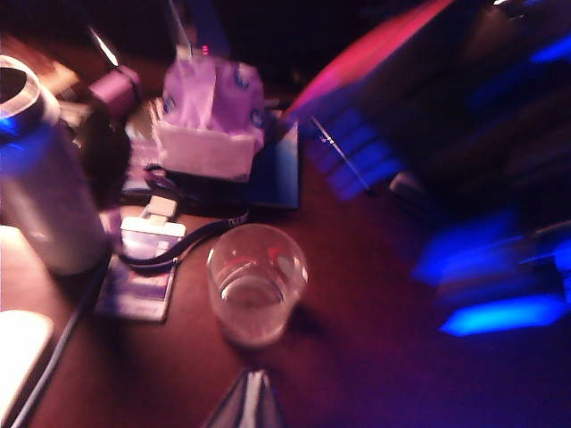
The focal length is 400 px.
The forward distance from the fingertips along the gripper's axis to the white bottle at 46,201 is 19.7 centimetres.
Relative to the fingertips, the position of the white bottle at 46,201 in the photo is higher.
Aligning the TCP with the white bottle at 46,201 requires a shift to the left.
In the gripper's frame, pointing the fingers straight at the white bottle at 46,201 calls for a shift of 17.1 centimetres left and 5.5 centimetres down.
